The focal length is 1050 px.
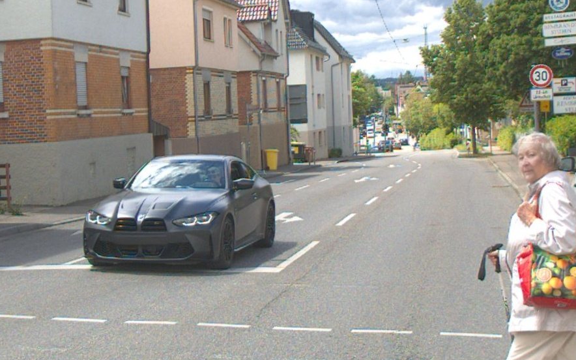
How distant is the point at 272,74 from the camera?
198ft

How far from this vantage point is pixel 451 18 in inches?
3004

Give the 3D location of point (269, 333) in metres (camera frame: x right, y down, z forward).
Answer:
(-0.16, 1.22, 8.82)

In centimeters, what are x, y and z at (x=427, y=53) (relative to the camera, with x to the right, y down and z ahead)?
(1015, -877, 7776)

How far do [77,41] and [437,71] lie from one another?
165ft

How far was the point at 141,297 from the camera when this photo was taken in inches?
429

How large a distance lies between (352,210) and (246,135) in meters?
32.8

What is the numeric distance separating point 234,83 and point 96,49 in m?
19.3

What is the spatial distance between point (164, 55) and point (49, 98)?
15.2 metres

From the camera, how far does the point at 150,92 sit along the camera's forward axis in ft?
141

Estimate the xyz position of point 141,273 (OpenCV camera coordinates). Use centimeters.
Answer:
(-183, 111, 1302)

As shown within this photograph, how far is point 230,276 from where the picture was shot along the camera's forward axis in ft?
42.6

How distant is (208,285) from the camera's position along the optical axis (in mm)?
11989

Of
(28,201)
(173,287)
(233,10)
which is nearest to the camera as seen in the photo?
(173,287)

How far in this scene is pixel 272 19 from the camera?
59184 mm

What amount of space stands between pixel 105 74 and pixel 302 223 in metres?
13.1

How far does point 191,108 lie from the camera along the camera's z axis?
140 feet

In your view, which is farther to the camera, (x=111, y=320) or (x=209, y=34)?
(x=209, y=34)

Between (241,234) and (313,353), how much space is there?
20.8ft

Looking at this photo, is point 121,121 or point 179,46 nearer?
point 121,121

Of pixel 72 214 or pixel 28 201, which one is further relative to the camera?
pixel 28 201

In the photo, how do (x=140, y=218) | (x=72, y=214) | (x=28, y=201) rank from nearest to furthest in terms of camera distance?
(x=140, y=218) < (x=72, y=214) < (x=28, y=201)

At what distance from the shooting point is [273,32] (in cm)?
5980
